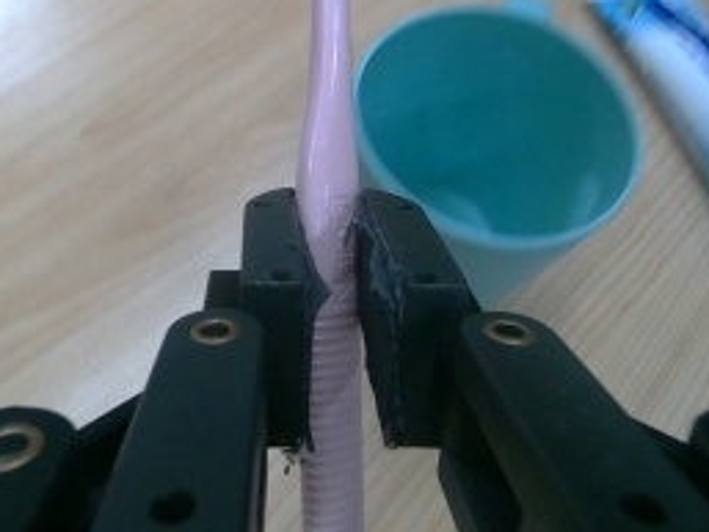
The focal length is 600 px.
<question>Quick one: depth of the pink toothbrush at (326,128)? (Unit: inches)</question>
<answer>3.7 inches</answer>
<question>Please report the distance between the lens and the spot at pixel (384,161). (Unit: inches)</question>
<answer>9.6 inches</answer>
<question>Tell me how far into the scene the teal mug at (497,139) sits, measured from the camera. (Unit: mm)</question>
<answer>239 millimeters</answer>
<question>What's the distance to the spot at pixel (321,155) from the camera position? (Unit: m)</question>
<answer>0.095 meters</answer>
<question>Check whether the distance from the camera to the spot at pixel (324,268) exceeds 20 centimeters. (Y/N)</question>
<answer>N</answer>
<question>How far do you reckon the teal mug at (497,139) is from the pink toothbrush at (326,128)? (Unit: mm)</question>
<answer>158 millimeters</answer>
